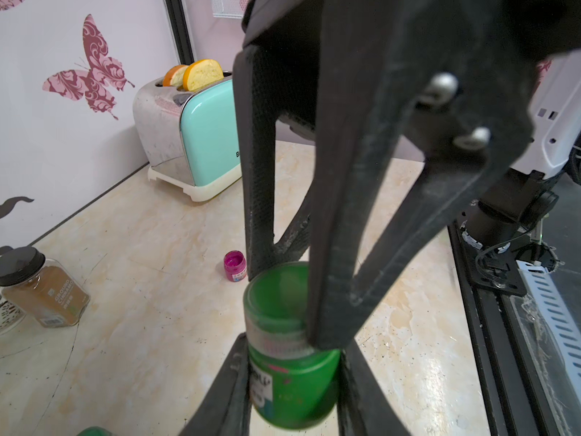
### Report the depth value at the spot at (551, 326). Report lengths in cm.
32.4

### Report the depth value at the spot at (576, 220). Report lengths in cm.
45.5

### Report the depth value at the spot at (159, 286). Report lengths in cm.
37.1

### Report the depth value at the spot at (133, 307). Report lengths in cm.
34.8

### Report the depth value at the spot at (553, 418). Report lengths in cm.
25.9

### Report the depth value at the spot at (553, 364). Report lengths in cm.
29.4

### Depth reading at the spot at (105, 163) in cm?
57.0

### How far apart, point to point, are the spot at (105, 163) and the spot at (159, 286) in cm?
37.9

